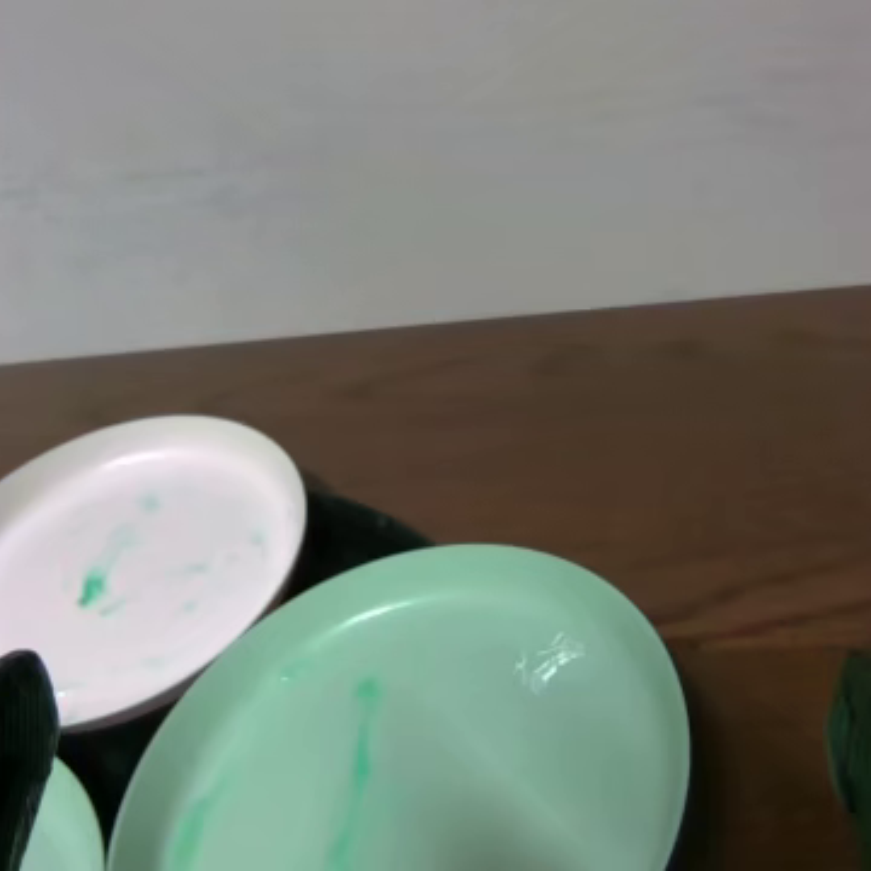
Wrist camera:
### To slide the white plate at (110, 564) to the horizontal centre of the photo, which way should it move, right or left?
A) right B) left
A) right

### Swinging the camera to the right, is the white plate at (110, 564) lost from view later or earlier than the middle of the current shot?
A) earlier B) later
A) earlier

